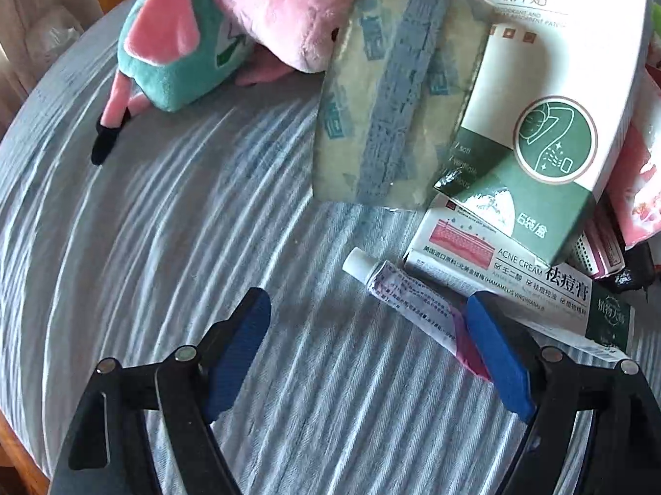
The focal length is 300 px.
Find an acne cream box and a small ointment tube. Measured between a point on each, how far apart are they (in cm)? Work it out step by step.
Acne cream box: at (527, 282), depth ≈ 10.9 cm
Small ointment tube: at (405, 298), depth ≈ 11.3 cm
Offset across the image ≈ 5.2 cm
Depth offset = 11.3 − 10.9 = 0.4 cm
Straight-line distance = √(offset across the image² + depth offset²) = √(5.2² + 0.4²) = 5.2 cm
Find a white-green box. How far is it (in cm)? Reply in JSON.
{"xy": [552, 92], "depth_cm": 8.6}
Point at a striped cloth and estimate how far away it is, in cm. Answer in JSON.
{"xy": [169, 253], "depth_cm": 12.0}
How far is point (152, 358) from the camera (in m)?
0.097
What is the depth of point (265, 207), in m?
0.135
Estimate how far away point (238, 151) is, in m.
0.148
